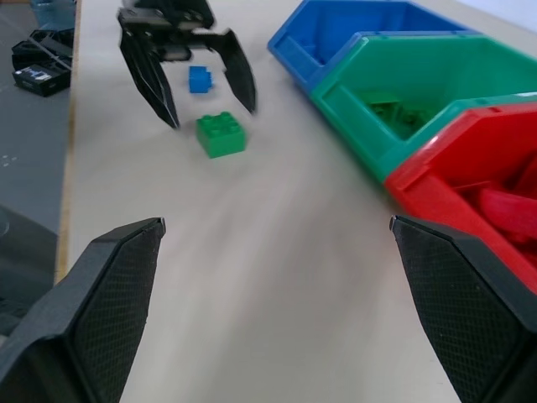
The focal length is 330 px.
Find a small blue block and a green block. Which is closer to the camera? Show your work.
Small blue block: at (200, 80), depth ≈ 33.1 cm
Green block: at (221, 134), depth ≈ 26.6 cm
Comparison: 26.6 < 33.1
Answer: green block
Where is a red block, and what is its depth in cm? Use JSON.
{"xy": [471, 180], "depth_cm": 23.1}
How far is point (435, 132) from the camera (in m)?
0.211
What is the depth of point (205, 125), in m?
0.269
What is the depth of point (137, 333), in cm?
7.8
